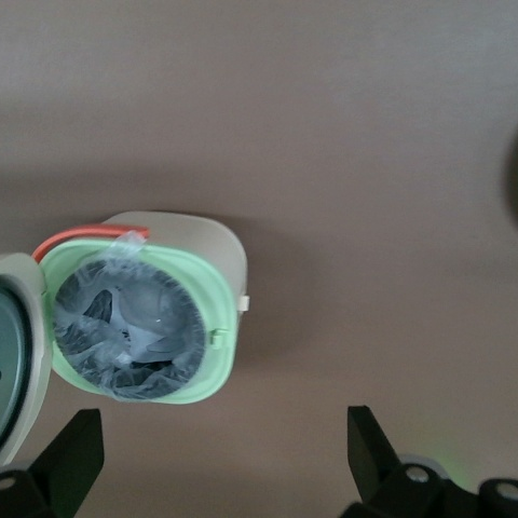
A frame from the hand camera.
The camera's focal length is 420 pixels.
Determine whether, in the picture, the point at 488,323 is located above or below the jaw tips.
above

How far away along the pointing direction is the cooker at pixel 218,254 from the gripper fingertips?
about 248 millimetres

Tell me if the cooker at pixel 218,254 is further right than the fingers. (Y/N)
N

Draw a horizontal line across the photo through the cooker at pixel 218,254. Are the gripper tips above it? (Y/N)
N

